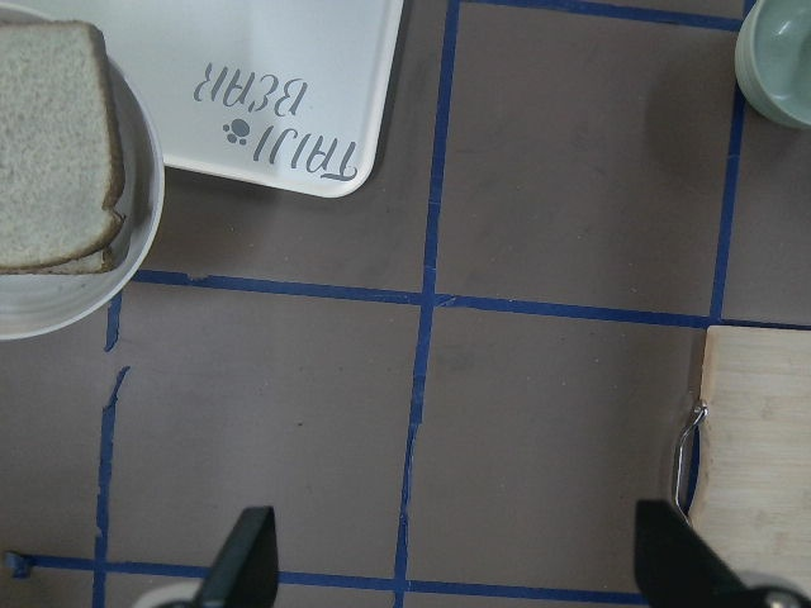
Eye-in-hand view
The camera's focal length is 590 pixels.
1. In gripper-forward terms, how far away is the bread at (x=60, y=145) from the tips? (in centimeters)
16.7 centimeters.
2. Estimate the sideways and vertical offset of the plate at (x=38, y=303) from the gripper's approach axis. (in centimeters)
Left 23.9 centimeters; up 3.6 centimeters.
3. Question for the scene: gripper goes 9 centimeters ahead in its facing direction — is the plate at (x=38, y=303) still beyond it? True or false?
True.
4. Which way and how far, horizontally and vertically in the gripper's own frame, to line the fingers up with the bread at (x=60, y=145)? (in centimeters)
Left 19.8 centimeters; up 12.5 centimeters.
